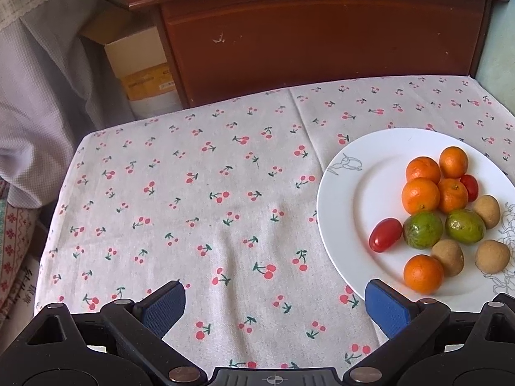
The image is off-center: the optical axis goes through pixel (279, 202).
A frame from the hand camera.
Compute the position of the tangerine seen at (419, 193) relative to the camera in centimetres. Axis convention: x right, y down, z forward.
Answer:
[11.2, -1.3, 22.4]
